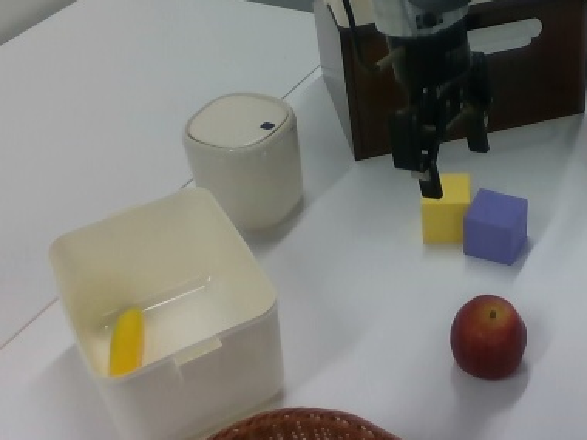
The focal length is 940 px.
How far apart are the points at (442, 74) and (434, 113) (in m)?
0.04
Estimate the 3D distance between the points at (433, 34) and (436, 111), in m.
0.07
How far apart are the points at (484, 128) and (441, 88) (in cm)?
9.3
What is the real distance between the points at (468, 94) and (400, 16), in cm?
12.9
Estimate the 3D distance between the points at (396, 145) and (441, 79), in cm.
7.5
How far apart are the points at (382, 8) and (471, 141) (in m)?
0.20
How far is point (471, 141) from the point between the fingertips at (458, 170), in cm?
4.4
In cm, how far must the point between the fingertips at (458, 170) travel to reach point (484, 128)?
5.2
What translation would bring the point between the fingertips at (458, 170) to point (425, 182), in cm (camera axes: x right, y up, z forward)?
-3.5, -0.8, -4.8
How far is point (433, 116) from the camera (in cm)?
88.6
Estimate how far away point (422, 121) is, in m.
0.90
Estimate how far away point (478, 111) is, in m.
0.95
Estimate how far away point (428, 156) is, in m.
0.89
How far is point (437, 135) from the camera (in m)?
0.88
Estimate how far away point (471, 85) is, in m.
0.97
